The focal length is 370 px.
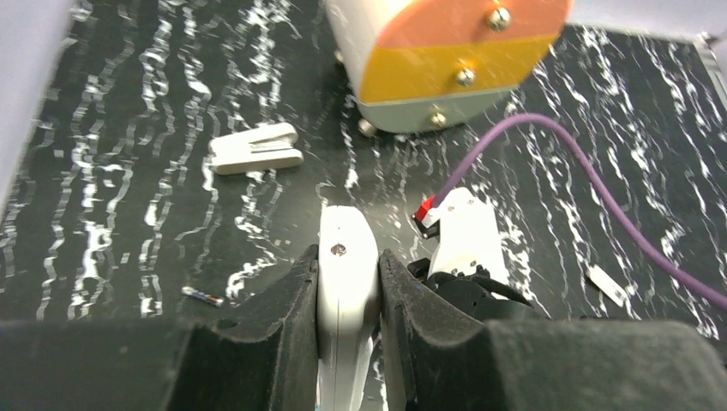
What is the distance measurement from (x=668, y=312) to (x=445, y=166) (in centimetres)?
36.2

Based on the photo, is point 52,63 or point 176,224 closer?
point 176,224

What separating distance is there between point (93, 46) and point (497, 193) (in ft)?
1.917

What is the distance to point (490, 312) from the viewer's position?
19.8 cm

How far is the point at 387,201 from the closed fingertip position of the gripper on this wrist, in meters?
0.338

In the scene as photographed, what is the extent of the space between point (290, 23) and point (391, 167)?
0.281 meters

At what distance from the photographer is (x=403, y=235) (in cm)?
47.0

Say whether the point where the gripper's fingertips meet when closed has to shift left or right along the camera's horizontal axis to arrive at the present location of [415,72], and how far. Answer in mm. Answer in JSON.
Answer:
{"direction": "right", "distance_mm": 64}

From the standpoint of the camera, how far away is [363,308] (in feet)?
0.367

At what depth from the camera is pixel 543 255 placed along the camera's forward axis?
19.56 inches

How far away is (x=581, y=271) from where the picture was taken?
1.636 ft

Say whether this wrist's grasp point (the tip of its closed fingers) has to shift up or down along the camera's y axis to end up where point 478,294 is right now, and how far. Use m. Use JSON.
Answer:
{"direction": "down", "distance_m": 0.031}

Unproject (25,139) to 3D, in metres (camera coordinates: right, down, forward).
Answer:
(-0.388, -0.081, 0.429)

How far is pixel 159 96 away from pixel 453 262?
0.427 m

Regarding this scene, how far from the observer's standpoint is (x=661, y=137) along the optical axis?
2.056ft

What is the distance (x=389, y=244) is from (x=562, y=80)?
446 mm

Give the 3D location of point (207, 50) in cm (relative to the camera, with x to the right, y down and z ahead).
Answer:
(-21.2, -22.5, 52.0)

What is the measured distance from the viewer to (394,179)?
49.9 centimetres

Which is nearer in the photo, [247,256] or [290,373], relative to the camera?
[290,373]

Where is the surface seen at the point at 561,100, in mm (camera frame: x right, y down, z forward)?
(343, -182, 615)

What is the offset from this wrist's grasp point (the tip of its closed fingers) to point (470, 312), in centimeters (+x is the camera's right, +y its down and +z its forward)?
(6.6, 4.0, 5.8)

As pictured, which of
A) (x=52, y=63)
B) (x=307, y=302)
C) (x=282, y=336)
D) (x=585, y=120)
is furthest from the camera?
(x=585, y=120)

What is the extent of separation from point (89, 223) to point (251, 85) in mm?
264

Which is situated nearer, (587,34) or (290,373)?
(290,373)

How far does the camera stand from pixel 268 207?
1.480ft

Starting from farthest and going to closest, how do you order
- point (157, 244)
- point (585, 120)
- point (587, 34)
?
point (587, 34) > point (585, 120) > point (157, 244)

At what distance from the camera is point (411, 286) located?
10.1 cm
